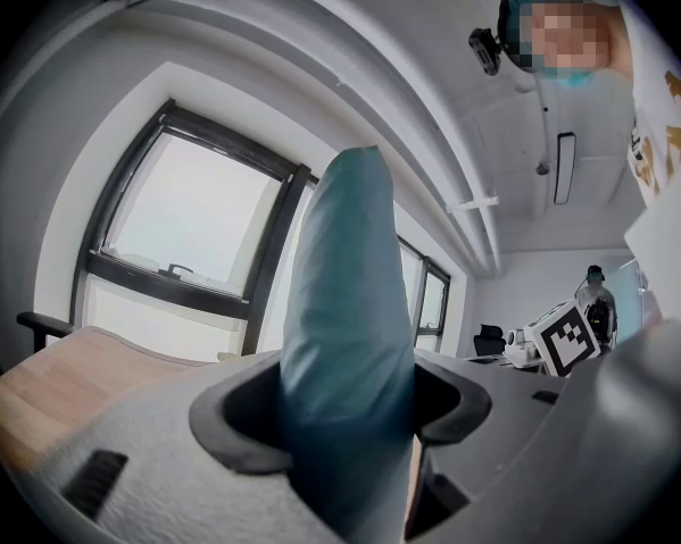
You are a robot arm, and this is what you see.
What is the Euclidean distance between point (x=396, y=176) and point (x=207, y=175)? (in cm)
Around 121.8 cm.
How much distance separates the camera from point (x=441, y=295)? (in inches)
The depth is 98.2 in.
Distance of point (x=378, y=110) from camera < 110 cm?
Yes.
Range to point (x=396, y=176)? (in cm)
Roughly 112.4 cm from the viewpoint.
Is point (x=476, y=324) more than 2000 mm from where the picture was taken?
Yes.
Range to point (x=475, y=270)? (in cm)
Estimated at 252.8 cm.
